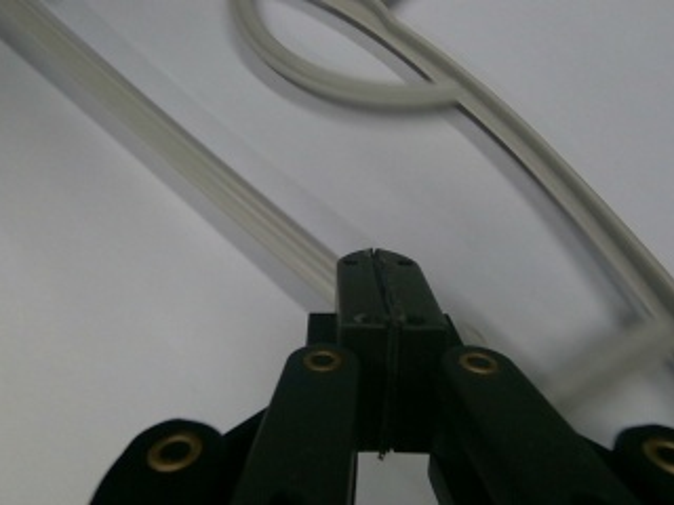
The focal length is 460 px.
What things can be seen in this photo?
A black gripper and several pale grey strips, some straight and some curved, on a white surface.

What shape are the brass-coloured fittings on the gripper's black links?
They are round rings with a hole in the middle.

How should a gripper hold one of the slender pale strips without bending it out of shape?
Gently, across its narrow width

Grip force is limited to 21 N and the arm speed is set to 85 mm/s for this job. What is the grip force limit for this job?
The grip force limit is 21 N.

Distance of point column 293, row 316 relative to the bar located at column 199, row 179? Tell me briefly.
It's about 68 millimetres.

